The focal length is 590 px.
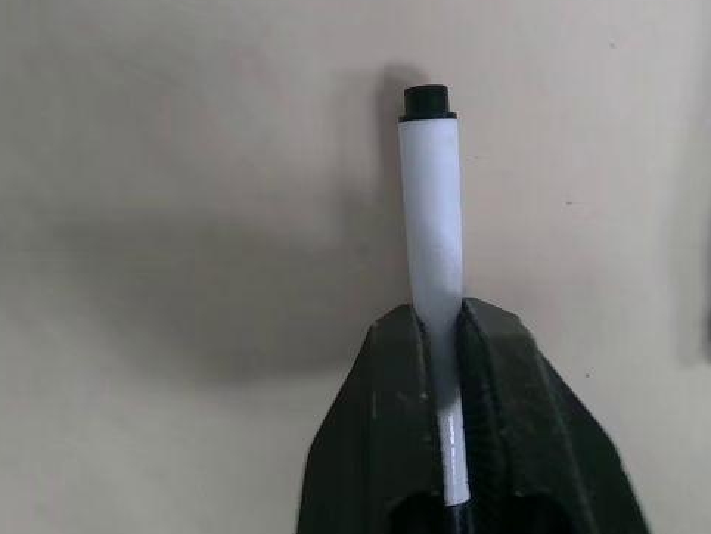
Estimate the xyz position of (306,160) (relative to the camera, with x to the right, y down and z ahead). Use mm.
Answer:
(-8, -17, 94)

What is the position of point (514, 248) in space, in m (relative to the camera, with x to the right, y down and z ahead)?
(0.027, -0.003, 0.098)

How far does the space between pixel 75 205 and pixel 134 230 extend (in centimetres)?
1.0

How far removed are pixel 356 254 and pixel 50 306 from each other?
0.179 ft

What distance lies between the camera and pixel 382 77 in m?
0.09

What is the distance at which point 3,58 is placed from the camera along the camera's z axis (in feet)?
0.30

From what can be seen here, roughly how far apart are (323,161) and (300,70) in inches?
0.57

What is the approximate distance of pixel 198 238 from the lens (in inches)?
3.88

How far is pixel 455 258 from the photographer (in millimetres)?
94

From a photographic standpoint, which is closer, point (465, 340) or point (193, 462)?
point (465, 340)

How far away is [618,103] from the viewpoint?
0.302ft

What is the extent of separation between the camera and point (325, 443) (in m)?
0.07

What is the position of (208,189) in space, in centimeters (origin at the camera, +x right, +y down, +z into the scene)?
(-2.4, -1.3, 9.6)

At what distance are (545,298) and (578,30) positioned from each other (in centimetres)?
4.4

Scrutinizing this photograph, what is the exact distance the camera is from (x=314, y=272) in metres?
0.10

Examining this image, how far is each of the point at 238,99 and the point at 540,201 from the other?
0.170 feet

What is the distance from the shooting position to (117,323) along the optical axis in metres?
0.10

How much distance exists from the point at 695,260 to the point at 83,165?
0.10m

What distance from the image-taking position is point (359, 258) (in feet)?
0.32

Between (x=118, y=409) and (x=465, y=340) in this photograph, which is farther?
(x=118, y=409)
